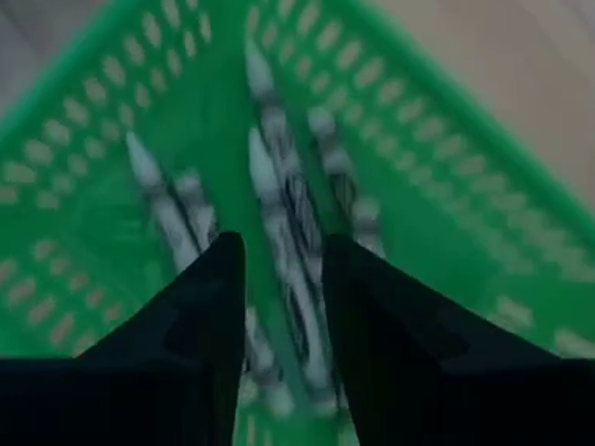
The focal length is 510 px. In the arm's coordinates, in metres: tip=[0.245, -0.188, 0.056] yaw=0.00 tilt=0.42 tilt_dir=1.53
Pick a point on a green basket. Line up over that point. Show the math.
Green basket: pixel (27, 234)
Going straight down, the gripper lands at: (269, 235)
Gap right in the image ≈ -0.071 m
Gap up in the image ≈ 0.000 m
Image right, in the arm's axes = (cos(yaw), sin(yaw)) = (cos(0.00), sin(0.00)) = (1.000, 0.000)
Image up, in the arm's axes = (-sin(yaw), cos(yaw)) = (0.000, 1.000)
Move = gap right · image right + gap up · image up = -0.071 · (1.000, 0.000) + 0.000 · (0.000, 1.000) = (-0.071, 0.000) m
Target = tip + move = (0.245, -0.188) + (-0.071, 0.000) = (0.174, -0.188) m
Length of the move = √((-0.071)² + 0.000²) = 0.071 m
Lined up to begin with (within 0.02 m)? 0.071 ≥ 0.02, so no
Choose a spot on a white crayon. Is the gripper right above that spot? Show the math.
White crayon: pixel (303, 318)
Going straight down, the gripper lands at: (269, 235)
Gap right in the image ≈ 0.011 m
Gap up in the image ≈ -0.026 m
Image right, in the arm's axes = (cos(yaw), sin(yaw)) = (cos(0.00), sin(0.00)) = (1.000, 0.000)
Image up, in the arm's axes = (-sin(yaw), cos(yaw)) = (0.000, 1.000)
Move = gap right · image right + gap up · image up = 0.011 · (1.000, 0.000) + (-0.026) · (0.000, 1.000) = (0.011, -0.026) m
Target = tip + move = (0.245, -0.188) + (0.011, -0.026) = (0.256, -0.214) m
Length of the move = √(0.011² + (-0.026)²) = 0.028 m
Lined up (within 0.02 m)? 0.028 ≥ 0.02, so no
